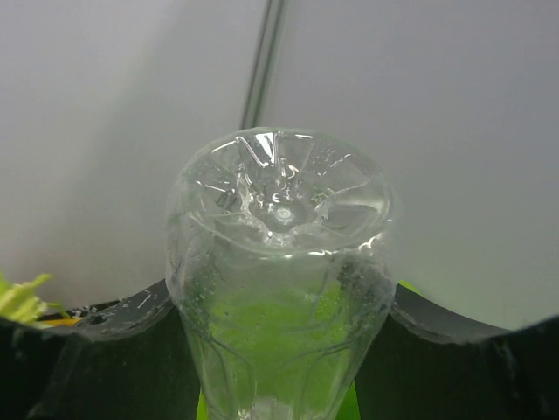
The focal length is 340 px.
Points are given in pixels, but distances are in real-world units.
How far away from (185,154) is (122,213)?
16.4cm

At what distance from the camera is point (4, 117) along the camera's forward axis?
0.475 m

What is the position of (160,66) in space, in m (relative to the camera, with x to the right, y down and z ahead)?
(-0.199, -0.238, 0.551)

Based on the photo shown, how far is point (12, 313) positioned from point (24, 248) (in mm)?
144

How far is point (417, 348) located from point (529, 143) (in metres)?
0.360

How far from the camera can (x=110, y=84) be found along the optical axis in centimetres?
52.6

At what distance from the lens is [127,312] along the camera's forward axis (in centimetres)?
8.0

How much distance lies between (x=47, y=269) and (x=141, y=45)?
1.428 ft

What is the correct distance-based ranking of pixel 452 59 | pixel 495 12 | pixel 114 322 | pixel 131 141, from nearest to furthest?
pixel 114 322
pixel 495 12
pixel 452 59
pixel 131 141

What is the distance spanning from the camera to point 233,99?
64.9cm

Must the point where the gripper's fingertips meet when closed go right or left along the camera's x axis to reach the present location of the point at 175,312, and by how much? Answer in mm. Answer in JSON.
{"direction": "left", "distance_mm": 26}

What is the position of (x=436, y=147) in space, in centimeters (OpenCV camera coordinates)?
(18.3, -7.9, 40.7)

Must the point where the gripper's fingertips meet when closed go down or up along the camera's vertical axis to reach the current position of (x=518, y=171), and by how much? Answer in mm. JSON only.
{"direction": "up", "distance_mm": 62}

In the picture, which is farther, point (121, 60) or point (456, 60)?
point (121, 60)

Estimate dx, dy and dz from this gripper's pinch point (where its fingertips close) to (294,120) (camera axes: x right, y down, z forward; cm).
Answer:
(2.2, -18.3, 45.1)

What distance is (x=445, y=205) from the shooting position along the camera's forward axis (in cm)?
39.9

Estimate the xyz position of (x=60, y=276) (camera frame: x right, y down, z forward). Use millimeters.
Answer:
(-428, 121, 652)

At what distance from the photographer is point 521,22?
33.6 centimetres

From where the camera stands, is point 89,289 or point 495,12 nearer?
point 495,12

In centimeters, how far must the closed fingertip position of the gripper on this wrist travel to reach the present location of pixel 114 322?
8.5

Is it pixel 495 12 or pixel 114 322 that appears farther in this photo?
pixel 495 12

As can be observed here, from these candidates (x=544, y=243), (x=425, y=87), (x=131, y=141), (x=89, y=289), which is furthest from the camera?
(x=89, y=289)

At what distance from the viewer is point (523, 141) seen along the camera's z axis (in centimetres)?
33.8

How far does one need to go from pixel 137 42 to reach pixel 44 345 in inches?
22.87

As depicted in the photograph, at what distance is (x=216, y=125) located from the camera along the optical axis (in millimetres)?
658

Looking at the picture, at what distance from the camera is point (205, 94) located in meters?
0.616

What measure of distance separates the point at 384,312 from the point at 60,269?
720 mm
